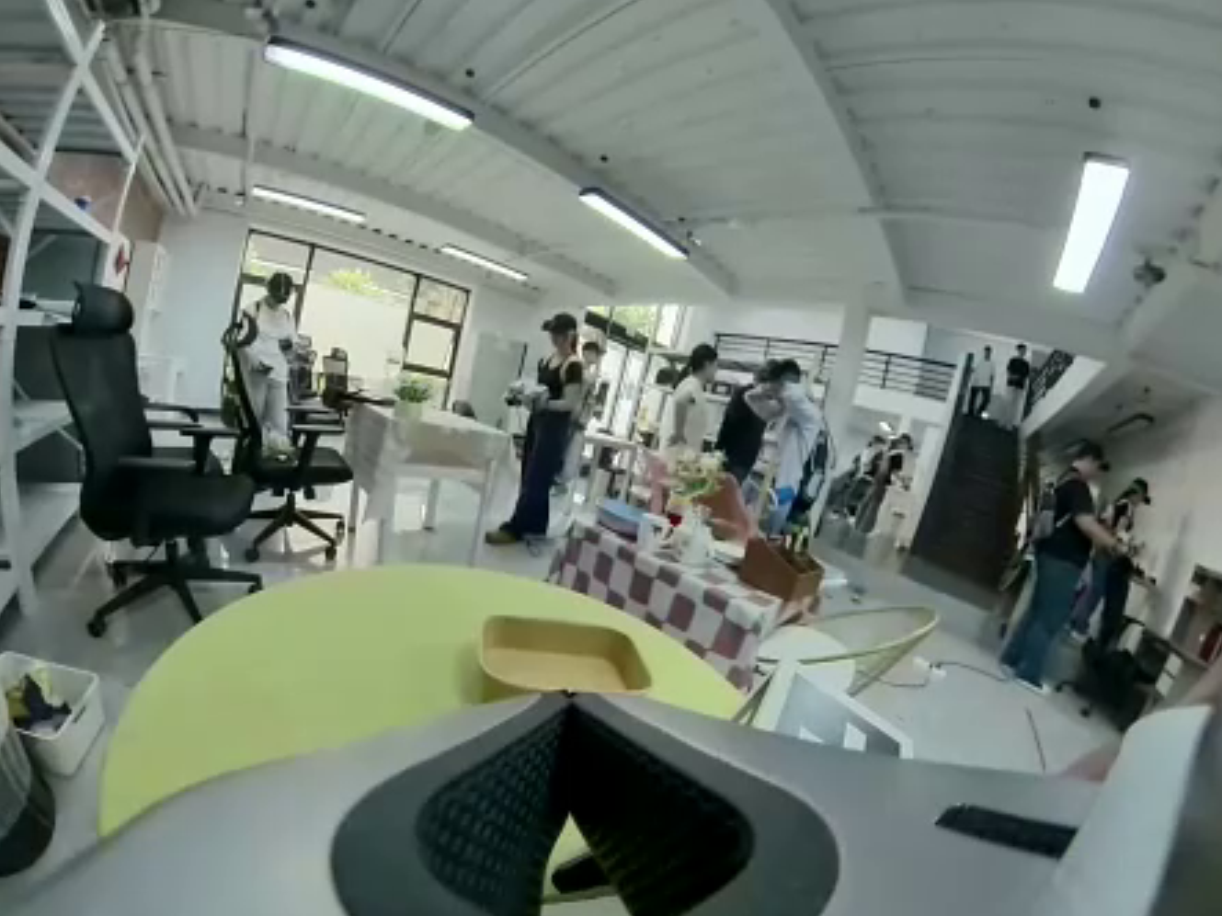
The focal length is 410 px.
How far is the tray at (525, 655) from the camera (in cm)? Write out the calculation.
Real size ≈ 17.1 cm
Opposite edges: (481, 655), (638, 655)
Apparent size = 638 - 481 = 157 px
Distance = focal length · real size / apparent size = 410 · 17.1 / 157 = 44.7 cm
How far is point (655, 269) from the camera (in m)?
4.75
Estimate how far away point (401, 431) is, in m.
1.71
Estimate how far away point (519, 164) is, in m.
3.03
